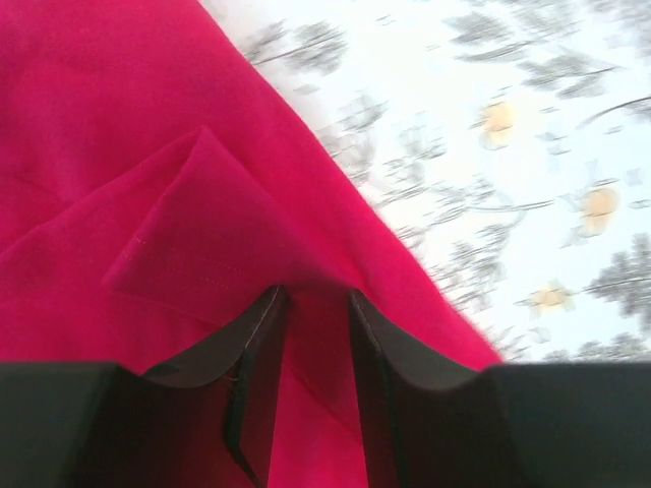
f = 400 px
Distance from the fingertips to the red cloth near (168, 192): 6 centimetres.
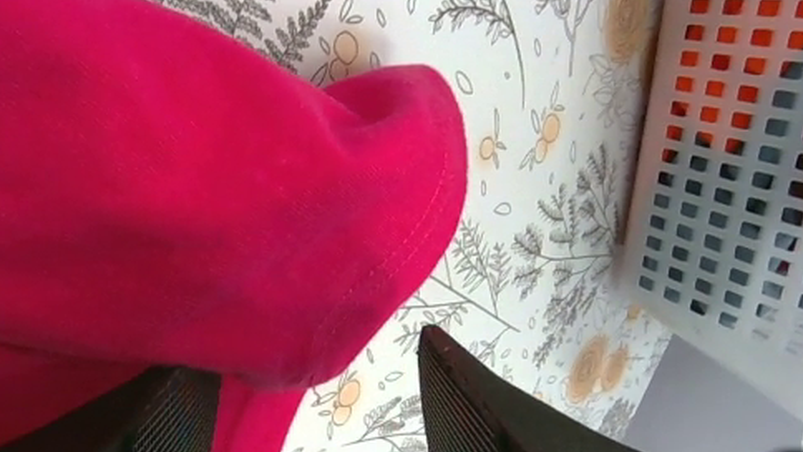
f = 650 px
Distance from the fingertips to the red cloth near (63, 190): 7 centimetres.
